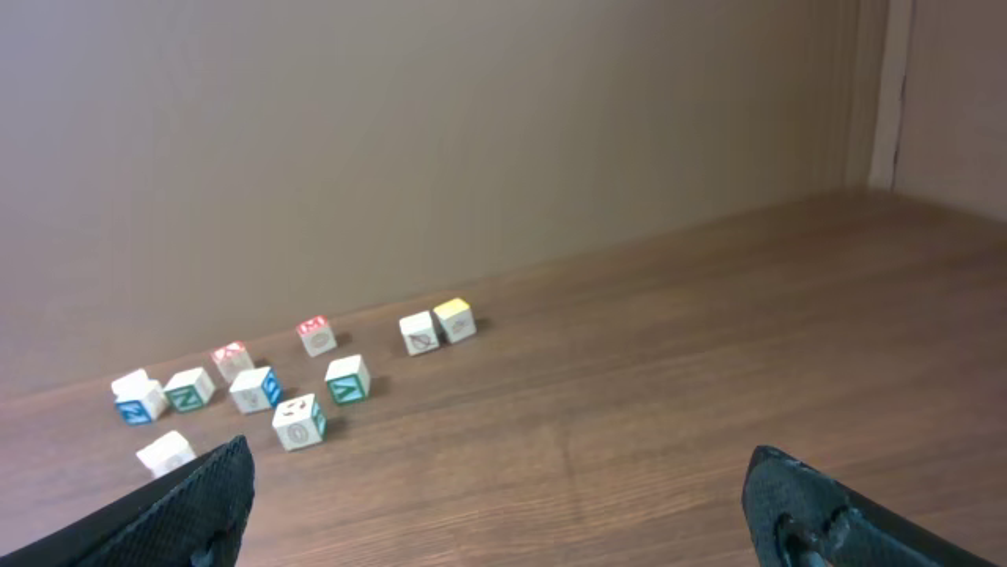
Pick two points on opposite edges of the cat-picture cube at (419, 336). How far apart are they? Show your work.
Real size ~ 3.9 cm
Edge pixels: (413, 315), (425, 352)
Size in pixels = sqrt((425 - 413)**2 + (352 - 315)**2) = 39 px
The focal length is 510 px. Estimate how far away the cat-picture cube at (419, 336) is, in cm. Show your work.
Depth = focal length * real size / size in pixels = 510 * 3.9 / 39 = 51.0 cm
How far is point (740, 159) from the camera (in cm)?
62.4
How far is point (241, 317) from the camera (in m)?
0.622
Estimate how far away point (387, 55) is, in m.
0.525
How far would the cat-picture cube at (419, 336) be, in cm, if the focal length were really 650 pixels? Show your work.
Depth = focal length * real size / size in pixels = 650 * 3.9 / 39 = 65.0 cm
